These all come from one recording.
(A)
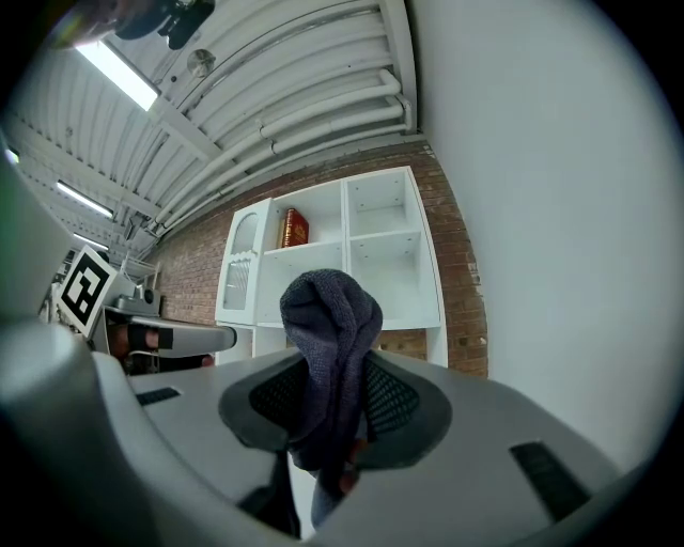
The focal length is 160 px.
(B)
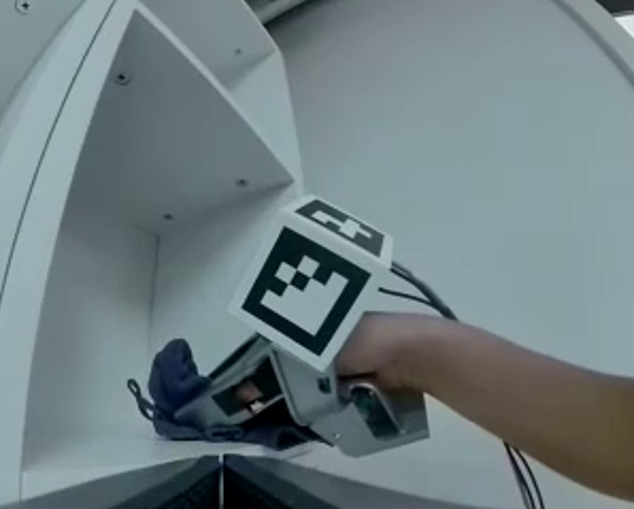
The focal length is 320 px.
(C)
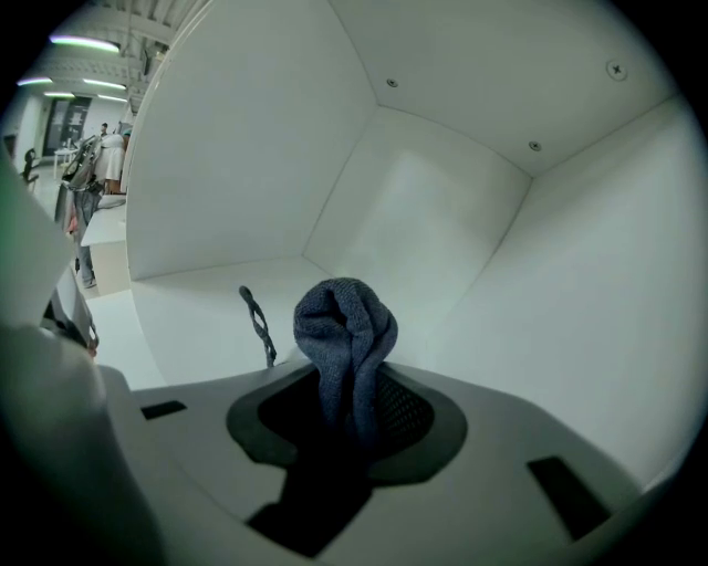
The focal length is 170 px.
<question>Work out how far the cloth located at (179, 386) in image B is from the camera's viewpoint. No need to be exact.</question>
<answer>215mm.</answer>
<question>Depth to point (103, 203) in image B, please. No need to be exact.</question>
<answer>363mm.</answer>
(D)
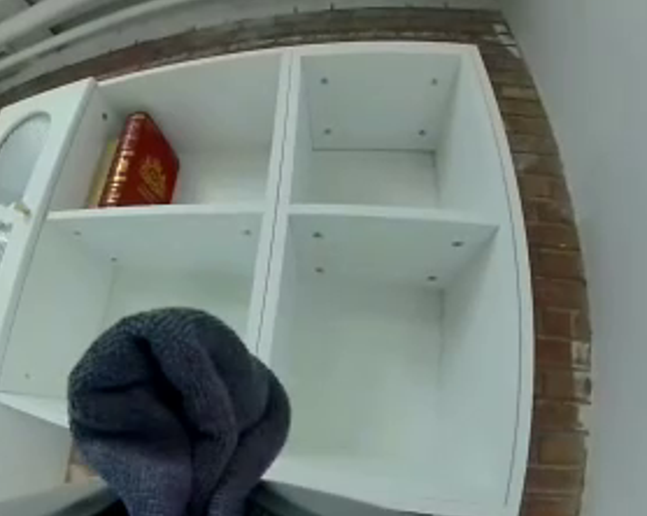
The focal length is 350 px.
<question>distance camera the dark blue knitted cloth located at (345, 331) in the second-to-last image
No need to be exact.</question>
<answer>95mm.</answer>
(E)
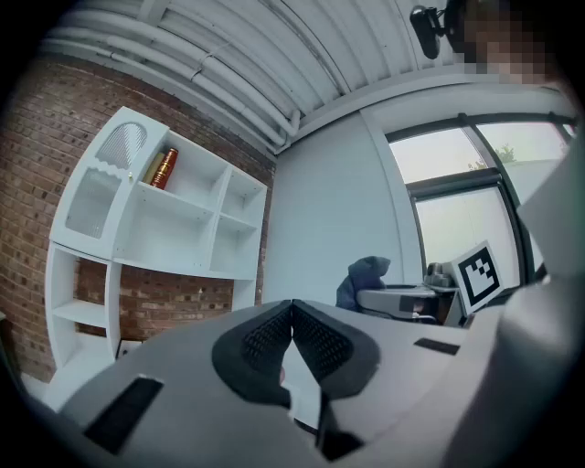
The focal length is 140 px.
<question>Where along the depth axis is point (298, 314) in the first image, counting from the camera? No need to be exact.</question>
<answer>91mm.</answer>
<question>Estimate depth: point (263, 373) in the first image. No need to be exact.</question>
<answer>67mm.</answer>
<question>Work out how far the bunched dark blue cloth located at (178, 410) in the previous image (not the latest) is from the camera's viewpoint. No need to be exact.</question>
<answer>81mm.</answer>
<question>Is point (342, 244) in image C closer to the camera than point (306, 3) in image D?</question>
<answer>Yes.</answer>
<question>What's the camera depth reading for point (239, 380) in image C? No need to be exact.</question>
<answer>62mm.</answer>
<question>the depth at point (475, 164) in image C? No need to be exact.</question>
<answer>166mm.</answer>
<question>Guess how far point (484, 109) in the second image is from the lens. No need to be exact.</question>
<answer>751mm.</answer>
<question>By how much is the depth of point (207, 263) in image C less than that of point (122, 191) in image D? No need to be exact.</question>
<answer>416mm.</answer>
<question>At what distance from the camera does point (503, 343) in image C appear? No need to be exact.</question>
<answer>98mm.</answer>
